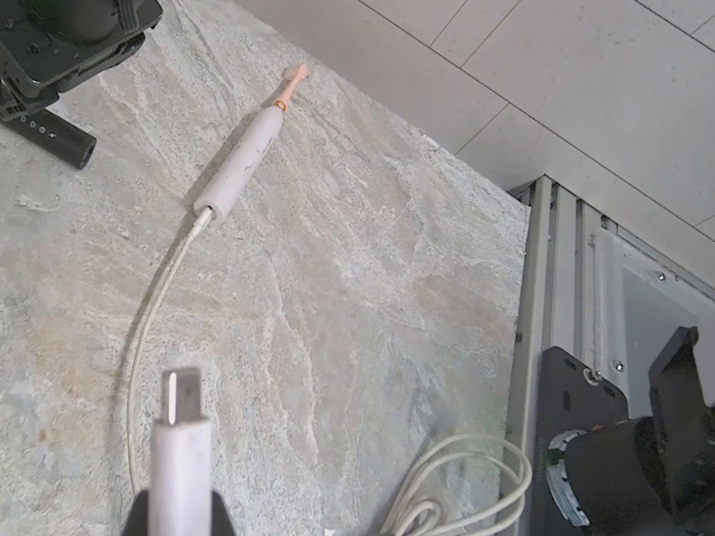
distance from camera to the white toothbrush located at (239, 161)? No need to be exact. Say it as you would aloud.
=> three hundred ninety-three millimetres
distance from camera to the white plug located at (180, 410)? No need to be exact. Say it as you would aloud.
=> seventy-nine millimetres
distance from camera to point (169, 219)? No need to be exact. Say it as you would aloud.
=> three hundred fifty-one millimetres
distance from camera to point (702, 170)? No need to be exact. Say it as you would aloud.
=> six hundred seven millimetres
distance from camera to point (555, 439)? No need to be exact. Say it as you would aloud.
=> four hundred thirty-nine millimetres
